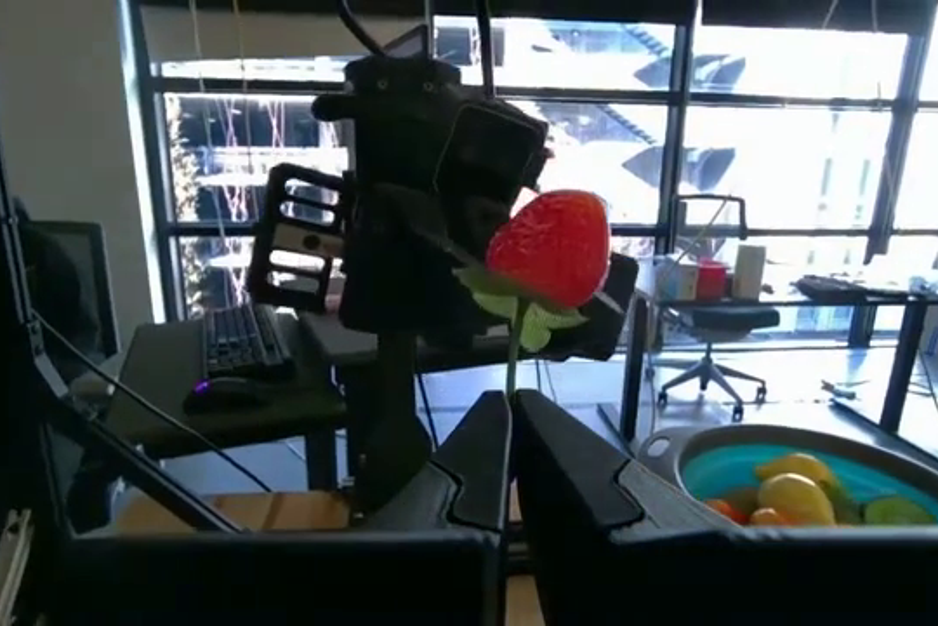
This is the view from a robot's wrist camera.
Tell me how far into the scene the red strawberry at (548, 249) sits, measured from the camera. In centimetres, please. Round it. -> 10
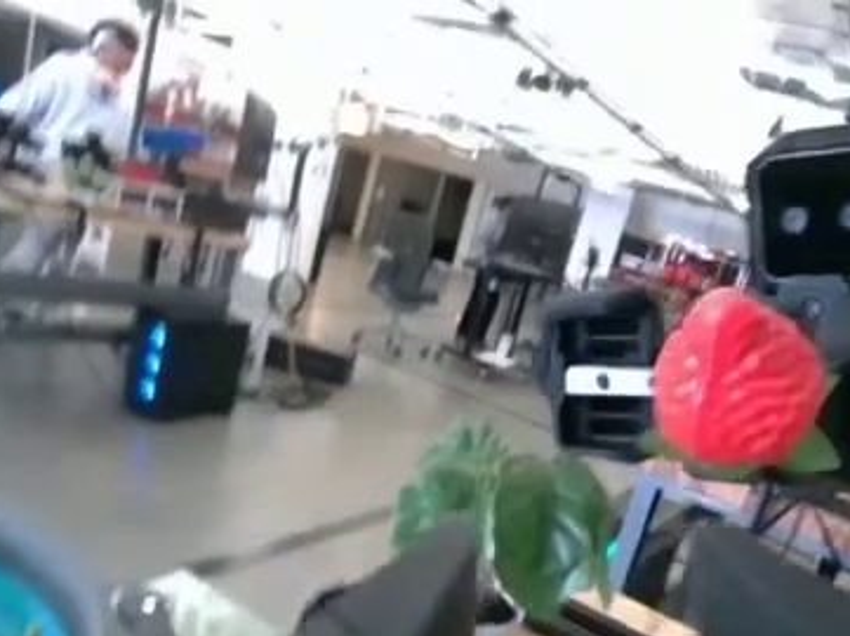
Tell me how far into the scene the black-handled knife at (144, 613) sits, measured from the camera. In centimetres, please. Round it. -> 36
